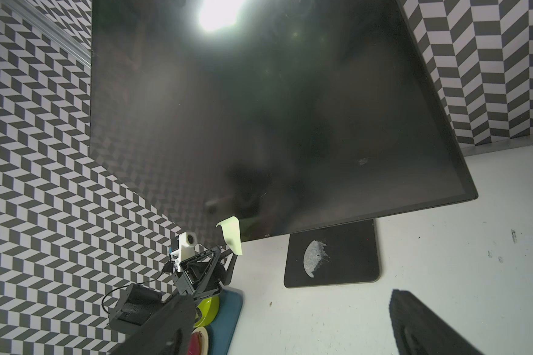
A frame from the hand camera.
Fingertips to the pale green sticky note, what's the distance? Use a full sentence. -> The Euclidean distance from the gripper fingertips to the pale green sticky note is 31.3 centimeters.
